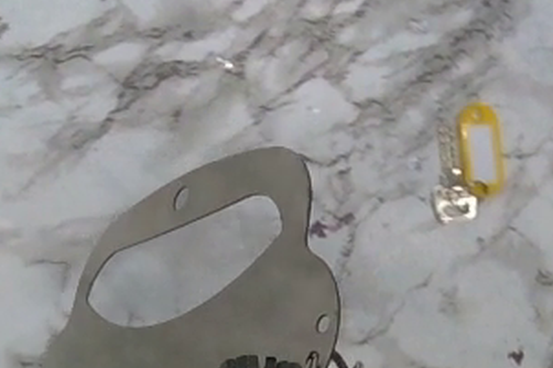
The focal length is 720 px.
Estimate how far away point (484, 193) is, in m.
0.374
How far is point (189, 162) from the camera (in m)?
0.330
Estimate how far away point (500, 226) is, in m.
0.386
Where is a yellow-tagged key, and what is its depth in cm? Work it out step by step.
Pixel: (480, 130)
Edge pixels: (480, 103), (480, 198)
Size in pixels = 198 − 103 = 95 px
True size ≈ 5.0 cm
Depth = focal length × true size ÷ size in pixels = 720 × 5.0 ÷ 95 = 37.9 cm
